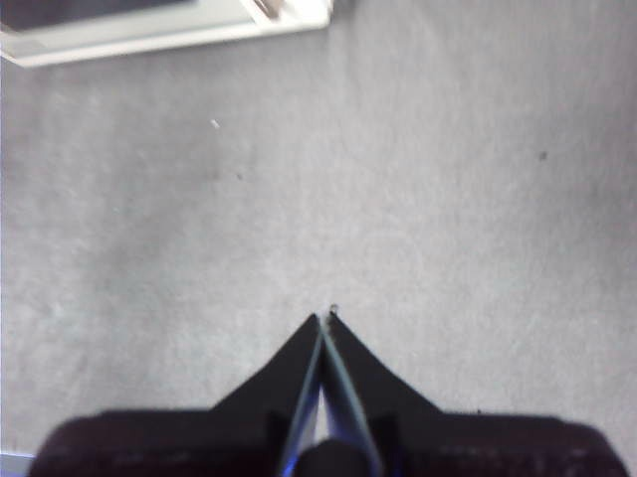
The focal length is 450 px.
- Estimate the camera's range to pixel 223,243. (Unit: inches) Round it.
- 15 inches.
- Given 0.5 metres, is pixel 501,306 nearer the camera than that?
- Yes.
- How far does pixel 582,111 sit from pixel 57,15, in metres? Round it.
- 0.44 metres.
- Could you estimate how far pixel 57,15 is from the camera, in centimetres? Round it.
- 40 centimetres.
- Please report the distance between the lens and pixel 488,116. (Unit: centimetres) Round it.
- 34 centimetres.
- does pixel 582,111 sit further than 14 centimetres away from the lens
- Yes.
